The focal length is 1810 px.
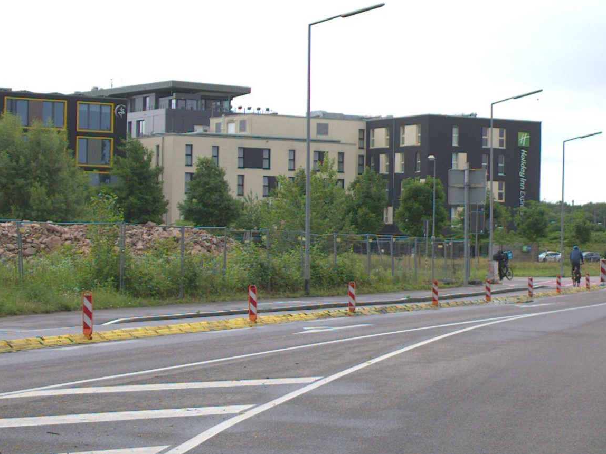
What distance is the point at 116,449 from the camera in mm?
12691

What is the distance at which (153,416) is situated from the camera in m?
15.1

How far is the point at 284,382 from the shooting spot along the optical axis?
19.1 meters

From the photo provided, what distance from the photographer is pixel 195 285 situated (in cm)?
4671

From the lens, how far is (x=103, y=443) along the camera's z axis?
1326cm

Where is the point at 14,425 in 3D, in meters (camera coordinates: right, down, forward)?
(-2.24, 1.53, 14.06)

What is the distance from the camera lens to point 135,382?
18.5m

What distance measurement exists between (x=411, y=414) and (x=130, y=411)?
102 inches

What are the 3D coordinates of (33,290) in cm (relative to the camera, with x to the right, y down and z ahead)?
(-638, 149, 4295)

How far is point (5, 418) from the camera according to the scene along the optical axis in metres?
14.5

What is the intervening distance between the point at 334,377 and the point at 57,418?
5850mm

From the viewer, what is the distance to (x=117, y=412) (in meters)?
15.3

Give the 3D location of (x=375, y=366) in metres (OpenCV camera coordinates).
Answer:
(0.89, 1.69, 21.99)

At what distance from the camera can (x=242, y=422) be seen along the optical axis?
14928 millimetres

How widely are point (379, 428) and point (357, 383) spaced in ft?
13.7

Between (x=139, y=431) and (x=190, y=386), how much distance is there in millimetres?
4117

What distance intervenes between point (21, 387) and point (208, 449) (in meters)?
5.01
